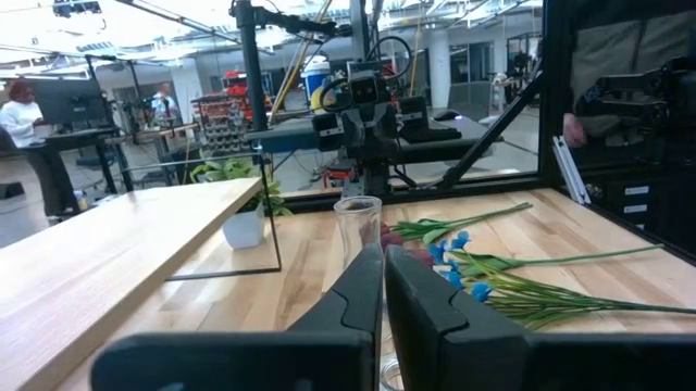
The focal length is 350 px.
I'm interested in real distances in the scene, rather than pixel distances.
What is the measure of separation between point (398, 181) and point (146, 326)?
0.434 meters

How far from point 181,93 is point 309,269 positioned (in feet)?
11.360

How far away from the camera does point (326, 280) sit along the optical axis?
1.274ft

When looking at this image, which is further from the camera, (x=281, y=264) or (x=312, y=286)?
(x=281, y=264)

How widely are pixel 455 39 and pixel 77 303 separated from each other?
112.32 inches

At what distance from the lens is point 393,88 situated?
562 mm

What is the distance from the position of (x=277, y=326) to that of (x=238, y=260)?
14.6cm

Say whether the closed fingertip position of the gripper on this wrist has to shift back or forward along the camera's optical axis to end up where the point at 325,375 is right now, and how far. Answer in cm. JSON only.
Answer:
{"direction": "back", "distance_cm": 7.4}

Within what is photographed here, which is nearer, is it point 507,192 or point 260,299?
point 260,299

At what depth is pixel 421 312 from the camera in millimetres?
68

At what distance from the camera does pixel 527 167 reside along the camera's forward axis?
24.60 inches

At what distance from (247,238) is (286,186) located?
18.6 centimetres

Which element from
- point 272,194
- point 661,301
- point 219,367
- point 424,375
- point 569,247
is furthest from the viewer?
point 272,194

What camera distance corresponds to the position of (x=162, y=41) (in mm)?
3159

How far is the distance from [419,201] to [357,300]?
49.8 cm

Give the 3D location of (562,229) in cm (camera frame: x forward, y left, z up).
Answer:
(42.4, -25.7, -3.7)

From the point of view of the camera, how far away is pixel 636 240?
385 mm

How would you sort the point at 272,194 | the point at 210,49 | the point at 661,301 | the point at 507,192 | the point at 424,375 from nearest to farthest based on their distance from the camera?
the point at 424,375 < the point at 661,301 < the point at 507,192 < the point at 272,194 < the point at 210,49

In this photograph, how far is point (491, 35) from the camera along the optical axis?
2.619 meters

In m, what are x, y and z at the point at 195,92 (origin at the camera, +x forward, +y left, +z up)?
(3.314, 1.475, 1.004)

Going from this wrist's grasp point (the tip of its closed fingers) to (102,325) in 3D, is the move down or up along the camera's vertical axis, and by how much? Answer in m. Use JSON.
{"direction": "down", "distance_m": 0.092}

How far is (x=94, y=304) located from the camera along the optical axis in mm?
323

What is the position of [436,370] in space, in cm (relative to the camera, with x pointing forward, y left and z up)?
(6.0, -1.5, -3.0)

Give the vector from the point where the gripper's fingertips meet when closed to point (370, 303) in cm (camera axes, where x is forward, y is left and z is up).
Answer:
(-4.1, 0.6, -0.1)

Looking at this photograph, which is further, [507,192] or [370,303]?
[507,192]

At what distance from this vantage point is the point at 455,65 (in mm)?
2682

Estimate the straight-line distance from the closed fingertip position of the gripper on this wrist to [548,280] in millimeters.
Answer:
304
